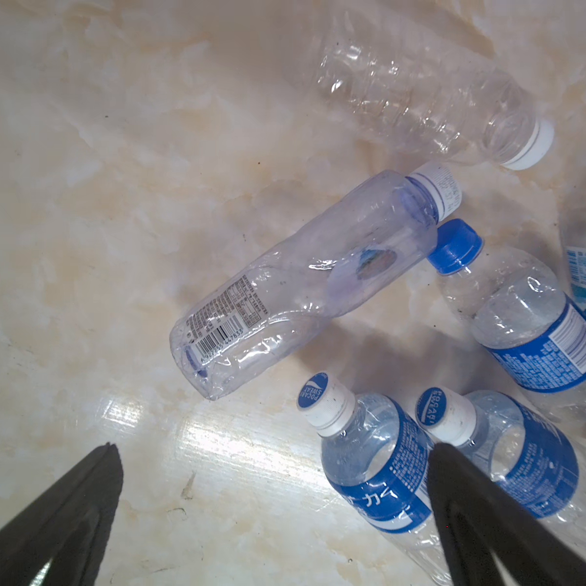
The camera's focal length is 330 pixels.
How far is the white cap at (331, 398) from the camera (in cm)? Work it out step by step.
Physical size ≈ 2.9 cm
Endpoints: (308, 421), (344, 386)
Size in the image = √((344 − 308)² + (421 − 386)²) = 50 px
Distance from the camera = focal length × physical size ÷ size in the image = 330 × 2.9 ÷ 50 = 19.1 cm
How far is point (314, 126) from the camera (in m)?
0.212
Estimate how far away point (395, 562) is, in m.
0.269
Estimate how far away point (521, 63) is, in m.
0.223
